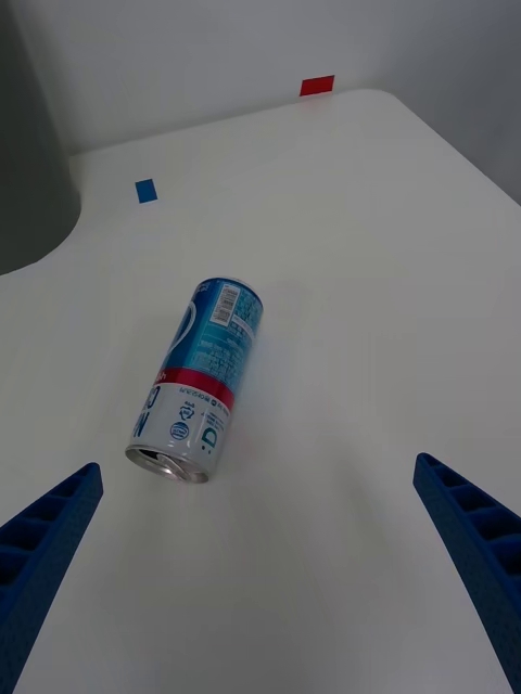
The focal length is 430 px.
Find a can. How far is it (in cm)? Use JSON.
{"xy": [185, 423], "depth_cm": 23.9}
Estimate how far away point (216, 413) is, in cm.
25.2
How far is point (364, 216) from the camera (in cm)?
40.5
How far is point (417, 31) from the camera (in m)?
0.512
